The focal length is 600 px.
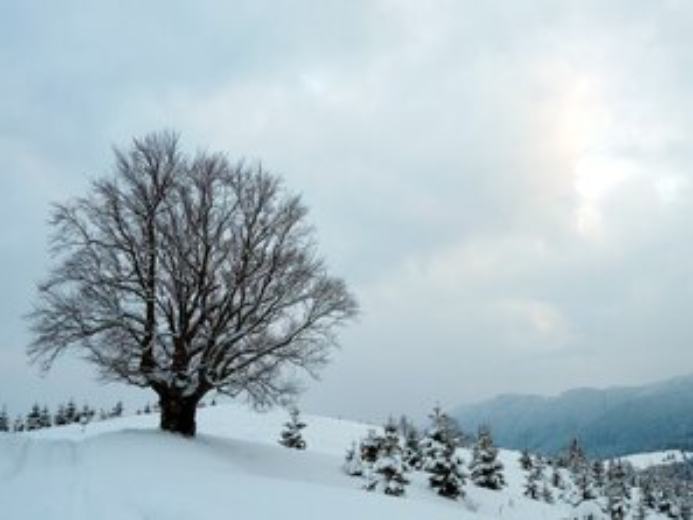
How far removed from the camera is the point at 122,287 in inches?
792

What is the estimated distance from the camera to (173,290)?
2063cm

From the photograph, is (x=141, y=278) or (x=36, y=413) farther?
(x=36, y=413)

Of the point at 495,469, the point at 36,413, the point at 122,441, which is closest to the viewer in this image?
the point at 122,441

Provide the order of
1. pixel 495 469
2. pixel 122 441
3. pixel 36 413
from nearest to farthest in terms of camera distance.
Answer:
pixel 122 441, pixel 495 469, pixel 36 413

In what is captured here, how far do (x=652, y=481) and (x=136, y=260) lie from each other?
74.2m

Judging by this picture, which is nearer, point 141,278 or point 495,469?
point 141,278

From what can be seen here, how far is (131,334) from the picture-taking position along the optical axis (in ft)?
65.7

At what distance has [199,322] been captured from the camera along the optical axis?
2046 centimetres

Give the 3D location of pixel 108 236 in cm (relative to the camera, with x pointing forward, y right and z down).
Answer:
(2032, -711, -79)

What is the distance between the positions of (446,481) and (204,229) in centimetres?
1741

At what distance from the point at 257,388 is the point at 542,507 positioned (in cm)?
2129

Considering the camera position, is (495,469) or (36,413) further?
(36,413)

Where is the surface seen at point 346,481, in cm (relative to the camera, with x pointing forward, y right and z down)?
(2113, 17, 741)

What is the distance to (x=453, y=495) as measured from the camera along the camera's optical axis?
95.4 ft

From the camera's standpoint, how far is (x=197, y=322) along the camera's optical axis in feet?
67.0

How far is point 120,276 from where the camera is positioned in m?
20.2

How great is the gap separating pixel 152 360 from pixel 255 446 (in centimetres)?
472

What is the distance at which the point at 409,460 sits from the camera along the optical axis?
33.4 metres

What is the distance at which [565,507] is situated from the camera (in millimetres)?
44406

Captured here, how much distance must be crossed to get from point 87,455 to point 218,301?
18.0 ft

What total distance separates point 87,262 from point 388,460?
14.2 m

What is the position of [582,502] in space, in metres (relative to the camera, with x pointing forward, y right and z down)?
(47.25, 19.08, 19.57)
